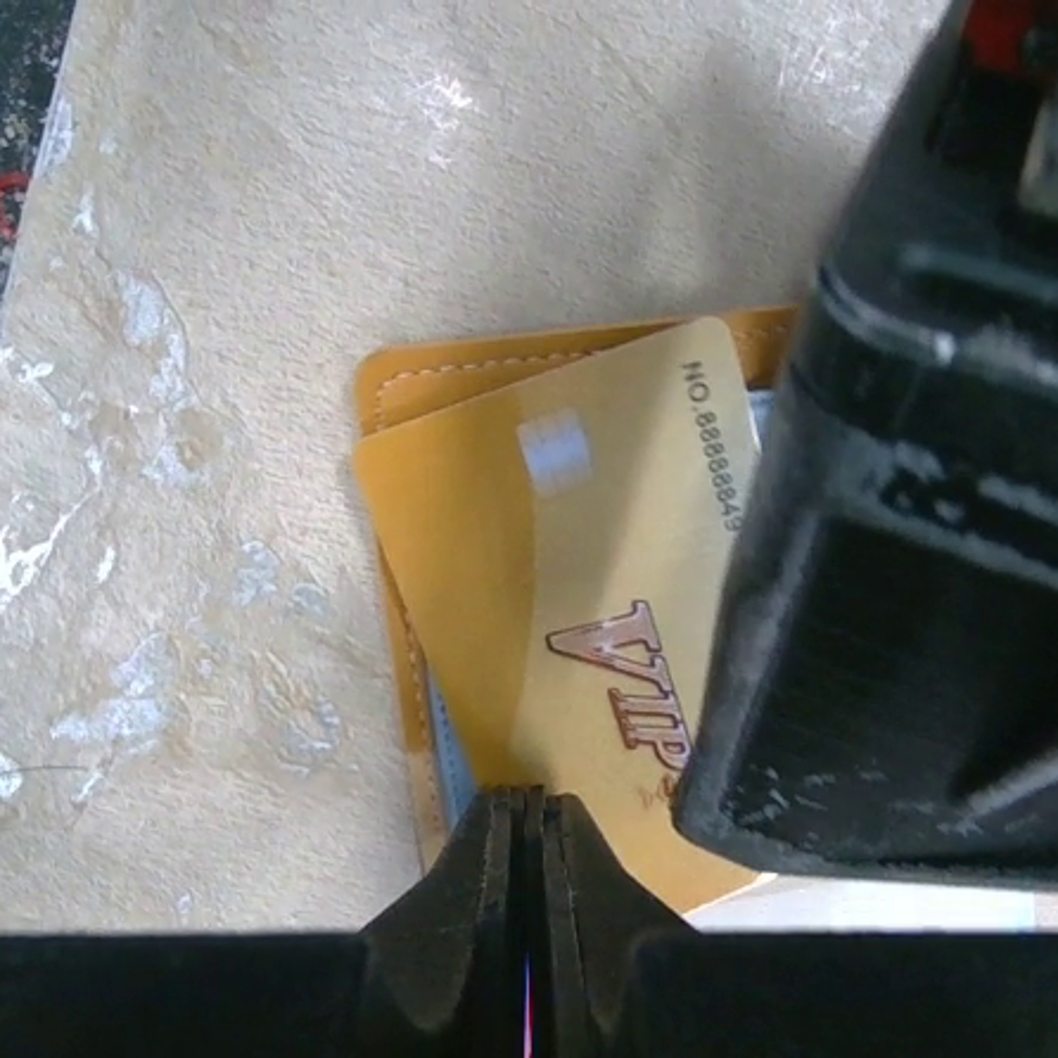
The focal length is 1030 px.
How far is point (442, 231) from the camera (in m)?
0.139
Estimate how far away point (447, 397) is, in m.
0.141
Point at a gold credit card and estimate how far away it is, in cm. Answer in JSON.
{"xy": [556, 492], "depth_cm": 14.3}
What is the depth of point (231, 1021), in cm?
3.2
